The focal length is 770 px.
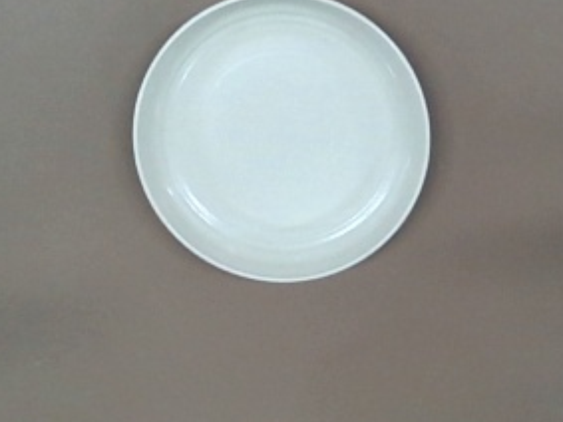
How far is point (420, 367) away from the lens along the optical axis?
583 millimetres

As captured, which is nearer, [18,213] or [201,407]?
[18,213]

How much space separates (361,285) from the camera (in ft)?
1.86

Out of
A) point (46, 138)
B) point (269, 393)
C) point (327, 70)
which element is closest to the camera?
point (327, 70)

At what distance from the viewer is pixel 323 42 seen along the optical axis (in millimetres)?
510

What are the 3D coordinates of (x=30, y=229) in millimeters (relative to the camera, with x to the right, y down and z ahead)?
(-181, 13, 570)

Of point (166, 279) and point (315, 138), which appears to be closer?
point (315, 138)

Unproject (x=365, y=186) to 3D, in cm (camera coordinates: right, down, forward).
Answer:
(5.9, -1.8, 53.7)

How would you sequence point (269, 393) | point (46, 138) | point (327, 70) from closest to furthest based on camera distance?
point (327, 70) < point (46, 138) < point (269, 393)

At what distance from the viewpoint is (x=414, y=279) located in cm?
56.2

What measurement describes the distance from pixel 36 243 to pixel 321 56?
0.25 m

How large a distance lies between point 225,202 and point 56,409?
0.22m

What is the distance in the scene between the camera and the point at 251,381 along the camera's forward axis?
59.5 cm

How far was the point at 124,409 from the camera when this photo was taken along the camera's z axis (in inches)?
24.01

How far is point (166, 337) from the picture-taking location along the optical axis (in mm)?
589

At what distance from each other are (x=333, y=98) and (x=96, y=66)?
0.16m

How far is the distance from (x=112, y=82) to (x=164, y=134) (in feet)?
0.17

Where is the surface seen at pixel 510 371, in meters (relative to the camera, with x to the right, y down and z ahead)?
(0.175, 0.122, 0.579)

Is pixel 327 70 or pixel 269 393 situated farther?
pixel 269 393

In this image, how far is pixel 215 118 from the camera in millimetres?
531

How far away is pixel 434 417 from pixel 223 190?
0.24m

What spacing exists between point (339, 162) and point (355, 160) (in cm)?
1.1

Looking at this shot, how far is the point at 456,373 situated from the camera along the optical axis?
1.911 feet
